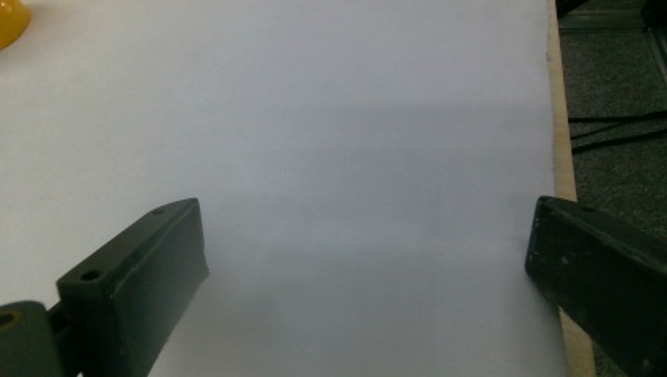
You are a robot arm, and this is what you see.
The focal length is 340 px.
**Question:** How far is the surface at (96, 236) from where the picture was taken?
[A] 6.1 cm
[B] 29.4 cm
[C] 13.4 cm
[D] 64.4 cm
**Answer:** C

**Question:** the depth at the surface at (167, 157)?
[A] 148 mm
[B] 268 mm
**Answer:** A

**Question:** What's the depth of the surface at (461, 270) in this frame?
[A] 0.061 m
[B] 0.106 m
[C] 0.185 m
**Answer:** B

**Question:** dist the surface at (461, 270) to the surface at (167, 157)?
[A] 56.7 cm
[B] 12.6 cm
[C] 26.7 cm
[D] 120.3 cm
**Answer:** B

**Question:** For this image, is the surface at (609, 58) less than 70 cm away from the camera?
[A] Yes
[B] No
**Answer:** B

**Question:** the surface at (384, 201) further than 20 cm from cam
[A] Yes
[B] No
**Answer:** B

